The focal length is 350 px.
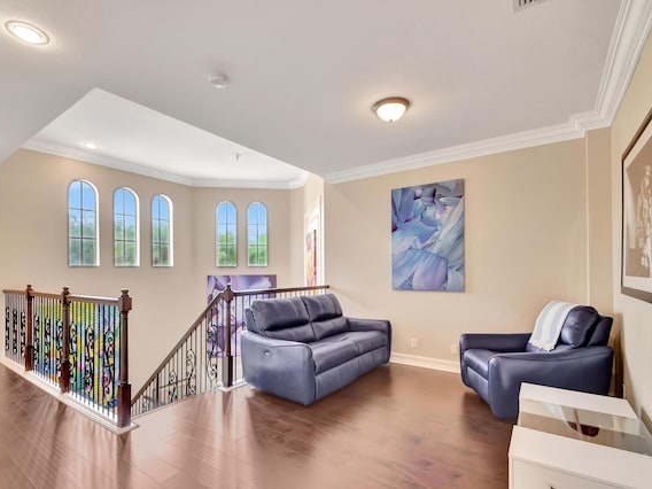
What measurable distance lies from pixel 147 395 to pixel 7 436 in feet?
13.4

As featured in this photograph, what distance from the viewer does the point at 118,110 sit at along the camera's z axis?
4.26 m

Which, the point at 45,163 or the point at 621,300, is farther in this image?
the point at 45,163

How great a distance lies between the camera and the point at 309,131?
3799mm

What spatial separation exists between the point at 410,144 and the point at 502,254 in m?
1.68

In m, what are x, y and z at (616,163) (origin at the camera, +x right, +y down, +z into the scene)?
(2.60, -0.72, 3.17)

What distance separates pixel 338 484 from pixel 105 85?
3.32 meters

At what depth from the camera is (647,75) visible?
6.99 ft

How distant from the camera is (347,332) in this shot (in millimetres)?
4667

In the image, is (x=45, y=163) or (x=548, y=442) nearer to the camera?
(x=548, y=442)

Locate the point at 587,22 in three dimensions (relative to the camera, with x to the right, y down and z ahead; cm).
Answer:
(158, -135, 215)

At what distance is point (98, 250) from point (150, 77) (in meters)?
4.51

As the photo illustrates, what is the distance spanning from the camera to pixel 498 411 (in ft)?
9.37

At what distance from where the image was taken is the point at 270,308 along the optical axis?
396 cm

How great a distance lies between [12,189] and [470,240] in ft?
21.1

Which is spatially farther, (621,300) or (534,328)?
(534,328)

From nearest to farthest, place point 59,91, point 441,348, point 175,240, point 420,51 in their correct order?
point 420,51
point 59,91
point 441,348
point 175,240

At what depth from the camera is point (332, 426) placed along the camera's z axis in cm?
289

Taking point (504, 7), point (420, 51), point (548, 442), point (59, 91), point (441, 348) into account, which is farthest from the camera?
point (441, 348)

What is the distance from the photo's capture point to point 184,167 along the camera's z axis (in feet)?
22.3

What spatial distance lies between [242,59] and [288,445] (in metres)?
2.79

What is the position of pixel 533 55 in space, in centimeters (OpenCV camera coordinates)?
(145, -132, 248)

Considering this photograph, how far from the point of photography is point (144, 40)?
2.23 meters
